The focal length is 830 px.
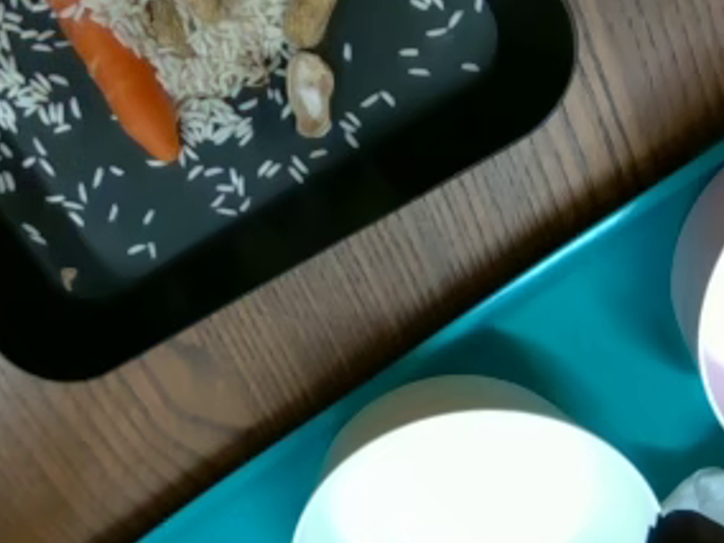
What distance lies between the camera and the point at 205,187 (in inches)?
10.41

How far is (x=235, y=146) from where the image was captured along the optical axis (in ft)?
0.853

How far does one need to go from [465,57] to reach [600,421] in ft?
0.462

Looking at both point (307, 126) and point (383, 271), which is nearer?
point (307, 126)

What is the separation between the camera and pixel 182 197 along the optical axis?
0.265 meters

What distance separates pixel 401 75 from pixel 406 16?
18 mm

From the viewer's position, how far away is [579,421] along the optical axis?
31.0 centimetres

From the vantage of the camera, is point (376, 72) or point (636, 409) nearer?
point (376, 72)

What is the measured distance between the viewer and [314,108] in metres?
0.254

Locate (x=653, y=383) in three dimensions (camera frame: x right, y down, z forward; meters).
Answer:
(0.101, 0.039, 0.307)

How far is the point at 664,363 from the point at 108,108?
0.681 ft

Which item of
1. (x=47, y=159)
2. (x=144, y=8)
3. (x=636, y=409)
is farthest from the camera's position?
(x=636, y=409)

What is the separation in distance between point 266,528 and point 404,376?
0.084 m

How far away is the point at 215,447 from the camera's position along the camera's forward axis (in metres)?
0.304

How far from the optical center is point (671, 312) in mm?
297

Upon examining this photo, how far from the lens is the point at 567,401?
1.005 feet

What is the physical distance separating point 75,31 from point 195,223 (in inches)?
2.89

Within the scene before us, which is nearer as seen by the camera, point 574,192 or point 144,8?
point 144,8

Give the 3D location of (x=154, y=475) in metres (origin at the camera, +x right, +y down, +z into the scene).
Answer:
(-0.079, 0.077, 0.306)

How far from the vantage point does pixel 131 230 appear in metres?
0.267

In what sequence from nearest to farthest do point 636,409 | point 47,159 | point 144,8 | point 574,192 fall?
point 144,8
point 47,159
point 574,192
point 636,409

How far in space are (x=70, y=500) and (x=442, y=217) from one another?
6.92 inches

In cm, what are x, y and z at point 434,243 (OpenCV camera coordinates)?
(2.3, -1.0, 28.2)
